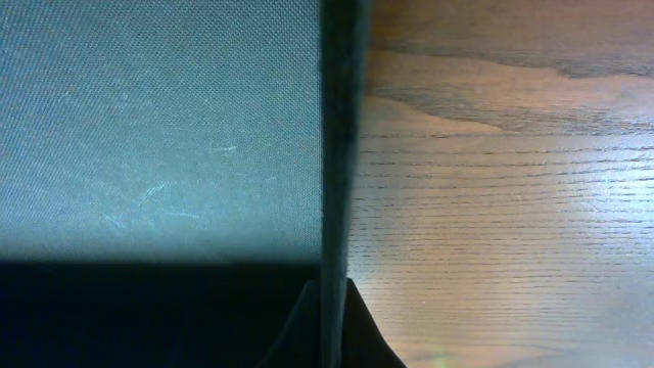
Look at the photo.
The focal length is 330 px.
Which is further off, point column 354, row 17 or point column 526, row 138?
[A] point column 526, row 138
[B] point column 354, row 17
[A]

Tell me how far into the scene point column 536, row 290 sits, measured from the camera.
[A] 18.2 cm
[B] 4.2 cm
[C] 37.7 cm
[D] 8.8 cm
[A]

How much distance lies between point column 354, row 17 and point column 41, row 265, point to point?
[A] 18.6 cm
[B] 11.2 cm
[A]

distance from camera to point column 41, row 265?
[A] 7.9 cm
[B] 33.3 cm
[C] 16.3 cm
[C]

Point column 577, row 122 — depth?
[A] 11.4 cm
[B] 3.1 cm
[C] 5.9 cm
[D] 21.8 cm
[A]

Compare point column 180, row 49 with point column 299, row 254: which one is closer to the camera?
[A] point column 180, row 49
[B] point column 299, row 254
[A]

